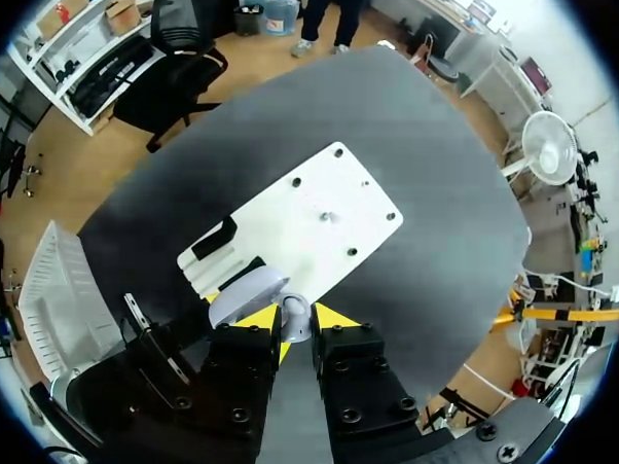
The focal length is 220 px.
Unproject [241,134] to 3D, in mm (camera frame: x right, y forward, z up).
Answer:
(-106, 306, 153)

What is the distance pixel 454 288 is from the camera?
0.315m

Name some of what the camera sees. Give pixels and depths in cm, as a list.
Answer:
- small pale earbud [294, 310]: 11.7 cm

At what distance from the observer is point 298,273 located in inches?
10.99

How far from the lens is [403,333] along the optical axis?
0.292 m

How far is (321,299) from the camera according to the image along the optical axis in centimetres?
28.4

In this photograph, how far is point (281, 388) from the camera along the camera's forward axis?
0.256 metres

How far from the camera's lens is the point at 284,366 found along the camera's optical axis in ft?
0.862

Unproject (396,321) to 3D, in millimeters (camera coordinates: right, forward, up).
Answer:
(132, 293, -136)

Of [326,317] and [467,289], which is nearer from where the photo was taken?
[326,317]

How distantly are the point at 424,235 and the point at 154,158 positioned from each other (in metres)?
0.463

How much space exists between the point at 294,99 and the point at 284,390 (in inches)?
18.45

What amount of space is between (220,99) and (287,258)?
4.435 feet

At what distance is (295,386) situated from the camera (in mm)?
259

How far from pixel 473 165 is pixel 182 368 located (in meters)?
0.581

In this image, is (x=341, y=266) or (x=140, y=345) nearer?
(x=140, y=345)

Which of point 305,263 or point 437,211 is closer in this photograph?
point 305,263

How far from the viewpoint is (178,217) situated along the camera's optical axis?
0.901ft
